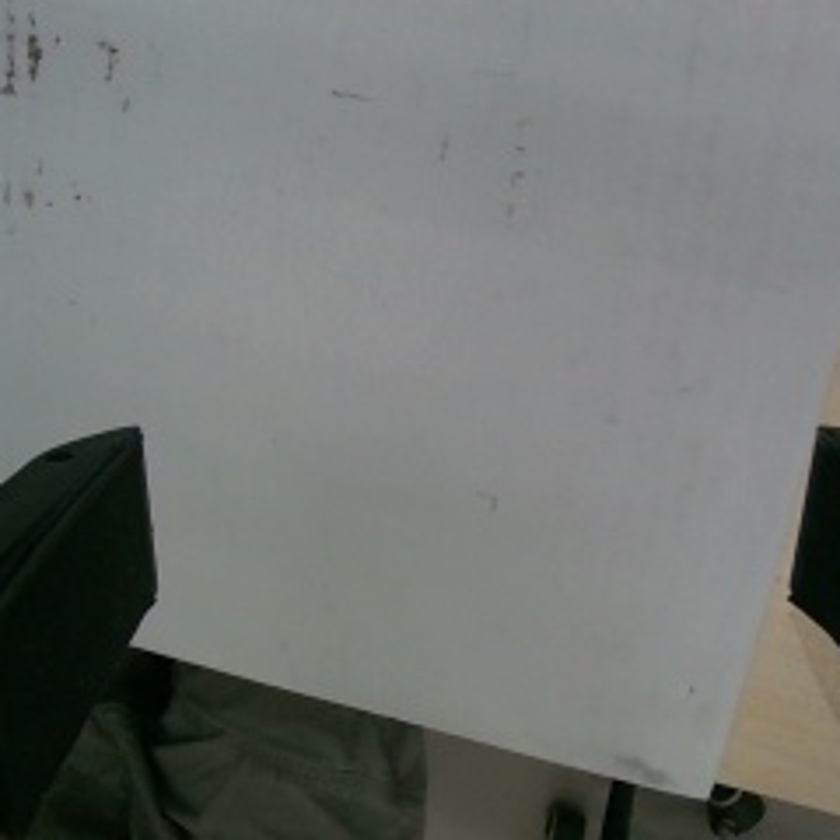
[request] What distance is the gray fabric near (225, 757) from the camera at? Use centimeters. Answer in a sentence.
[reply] The gray fabric near (225, 757) is at a depth of 44.6 centimeters.
